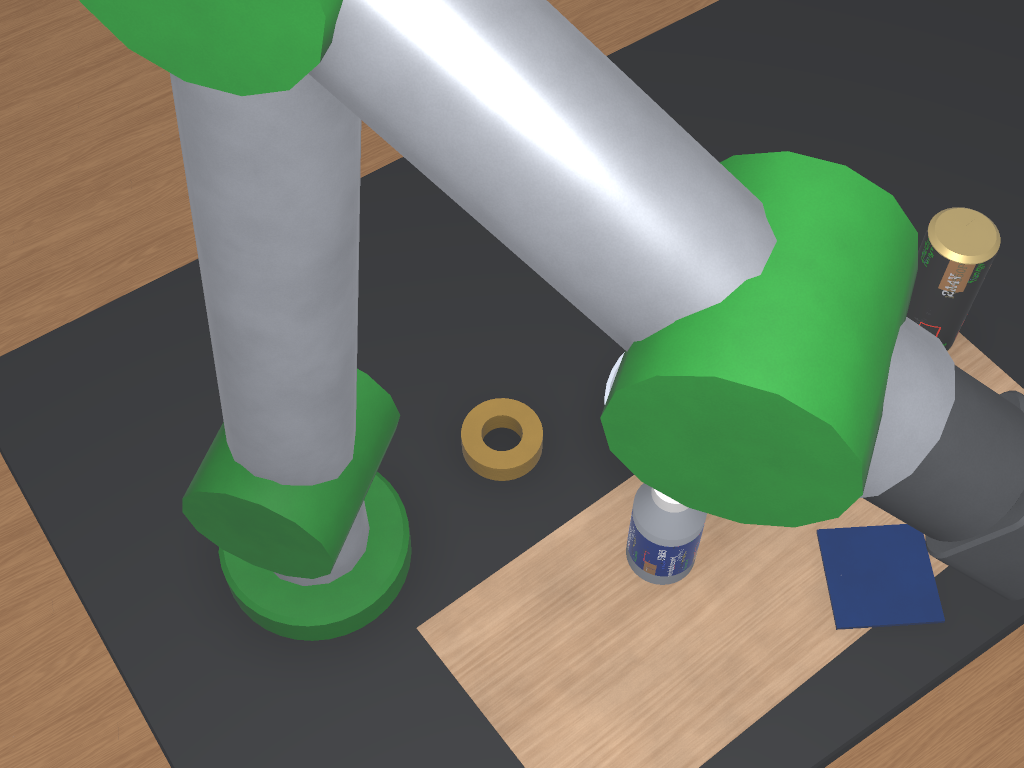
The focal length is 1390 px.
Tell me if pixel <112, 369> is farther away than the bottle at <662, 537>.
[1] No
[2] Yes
2

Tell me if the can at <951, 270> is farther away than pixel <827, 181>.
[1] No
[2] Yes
2

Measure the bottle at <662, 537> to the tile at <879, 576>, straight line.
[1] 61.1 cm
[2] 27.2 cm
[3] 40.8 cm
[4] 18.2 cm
4

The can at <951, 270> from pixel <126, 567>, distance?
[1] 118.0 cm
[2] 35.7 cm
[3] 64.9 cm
3

